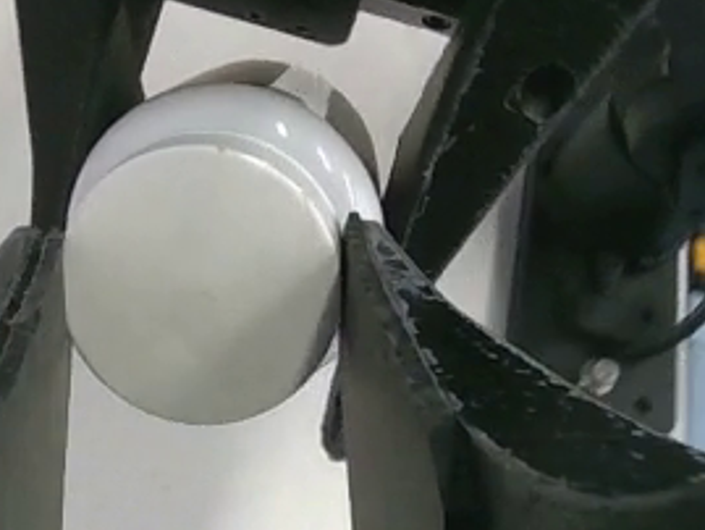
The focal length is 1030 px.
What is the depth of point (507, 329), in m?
0.42
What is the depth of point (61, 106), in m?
0.17
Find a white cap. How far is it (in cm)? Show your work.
Pixel: (216, 198)
Endpoints: (147, 411), (271, 88)
Size in the image = sqrt((271 - 147)^2 + (411 - 88)^2) = 346 px
Actual size ≈ 5.0 cm
Distance = focal length * actual size / size in the image = 1030 * 5.0 / 346 = 14.9 cm
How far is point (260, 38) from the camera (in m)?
0.47
